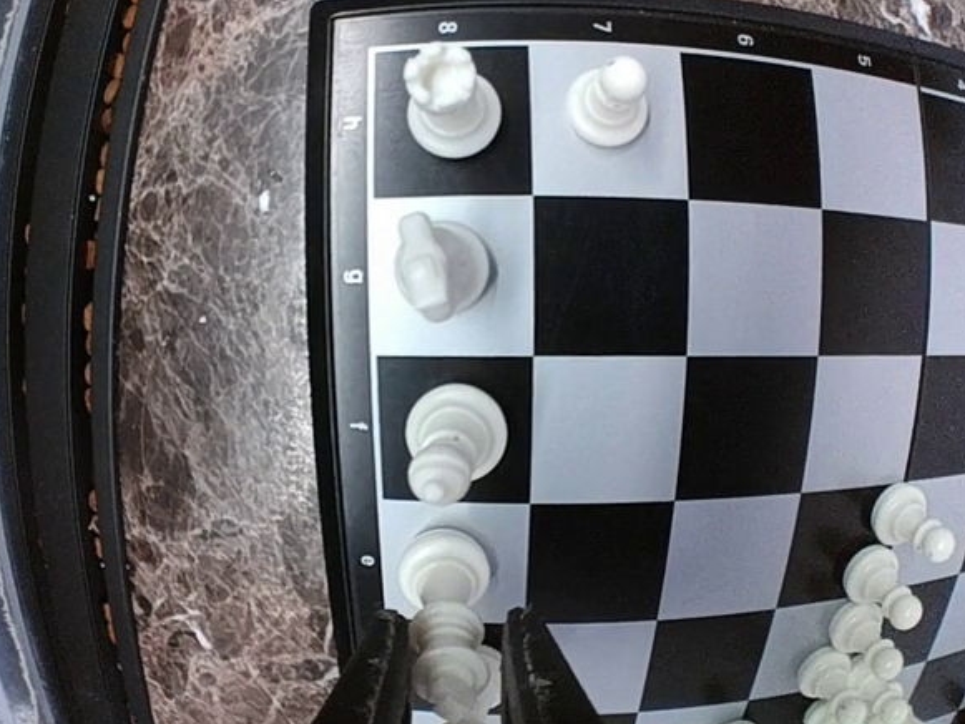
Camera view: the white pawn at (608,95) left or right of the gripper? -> right
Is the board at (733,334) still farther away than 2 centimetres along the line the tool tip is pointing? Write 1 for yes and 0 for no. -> 1
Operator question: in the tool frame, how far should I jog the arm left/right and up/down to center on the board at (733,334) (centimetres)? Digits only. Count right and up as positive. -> [5.6, 4.3]
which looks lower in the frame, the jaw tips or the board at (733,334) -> the jaw tips
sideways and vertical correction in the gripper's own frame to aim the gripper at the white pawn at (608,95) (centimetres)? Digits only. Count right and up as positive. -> [2.5, 8.7]
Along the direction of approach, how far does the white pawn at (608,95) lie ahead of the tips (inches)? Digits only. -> 1.3
